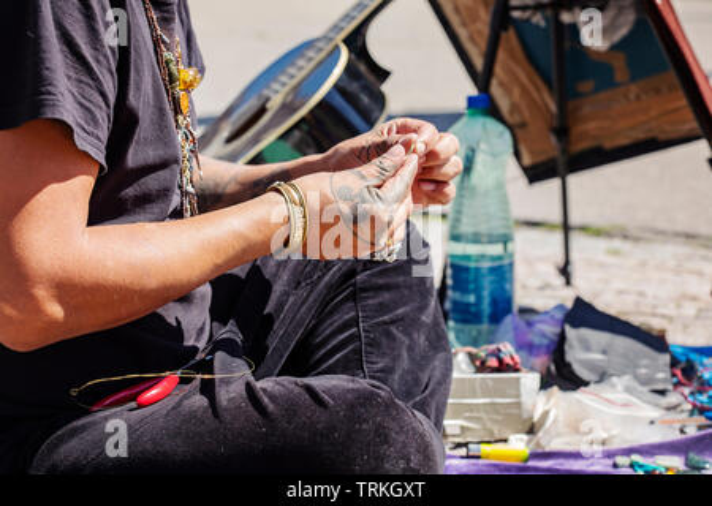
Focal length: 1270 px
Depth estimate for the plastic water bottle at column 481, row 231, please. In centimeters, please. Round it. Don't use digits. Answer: One hundred seventy-seven centimetres
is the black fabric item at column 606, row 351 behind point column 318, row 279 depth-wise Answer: Yes
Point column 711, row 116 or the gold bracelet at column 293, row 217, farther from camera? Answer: Point column 711, row 116
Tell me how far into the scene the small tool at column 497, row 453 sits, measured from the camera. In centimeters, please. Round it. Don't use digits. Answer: One hundred forty-six centimetres
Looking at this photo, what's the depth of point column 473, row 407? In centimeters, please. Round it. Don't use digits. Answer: One hundred fifty centimetres
